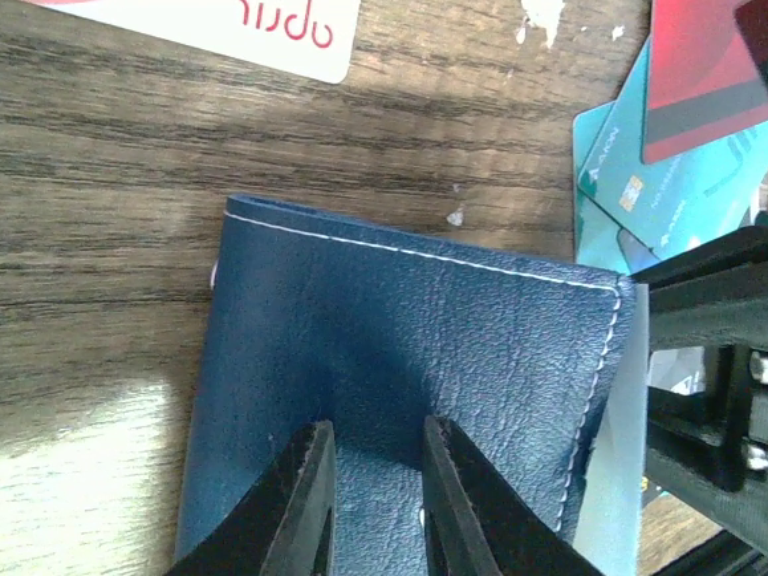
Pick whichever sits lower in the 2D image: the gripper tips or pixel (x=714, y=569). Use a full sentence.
In the 2D image, pixel (x=714, y=569) appears lower than the gripper tips.
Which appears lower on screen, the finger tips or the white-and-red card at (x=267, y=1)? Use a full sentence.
The finger tips are lower in the 2D image.
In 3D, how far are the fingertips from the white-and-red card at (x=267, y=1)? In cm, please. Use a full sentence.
The straight-line distance between the gripper tips and the white-and-red card at (x=267, y=1) is 8.5 cm.
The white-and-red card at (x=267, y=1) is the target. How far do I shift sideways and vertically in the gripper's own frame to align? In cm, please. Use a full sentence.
Aligning the claw with the white-and-red card at (x=267, y=1) in the gripper's frame takes 2.1 cm to the left and 7.5 cm up.
